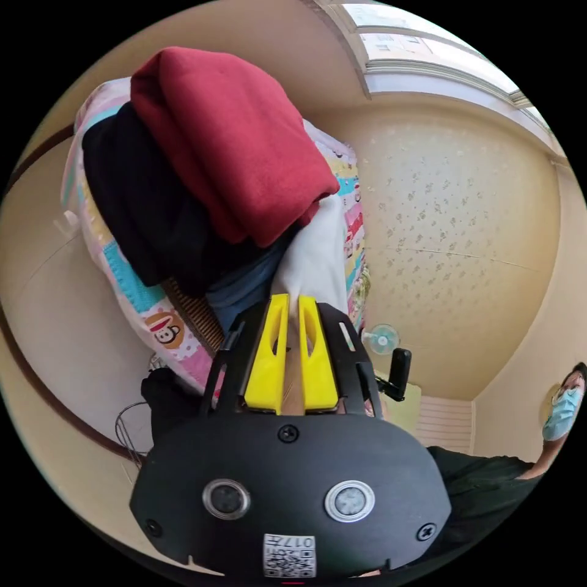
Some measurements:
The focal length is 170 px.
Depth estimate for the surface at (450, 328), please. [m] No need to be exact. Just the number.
1.8
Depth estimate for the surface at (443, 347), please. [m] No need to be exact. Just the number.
2.0
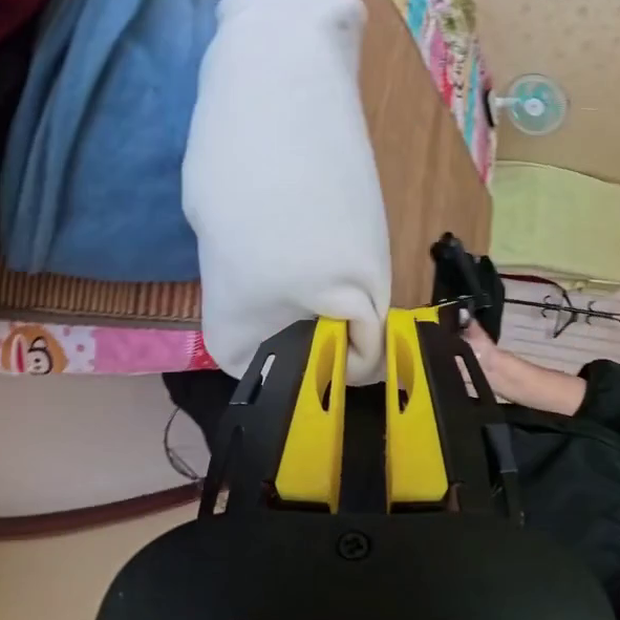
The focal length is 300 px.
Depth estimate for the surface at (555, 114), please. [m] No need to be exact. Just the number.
1.2
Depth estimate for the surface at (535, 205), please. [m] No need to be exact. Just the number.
2.2
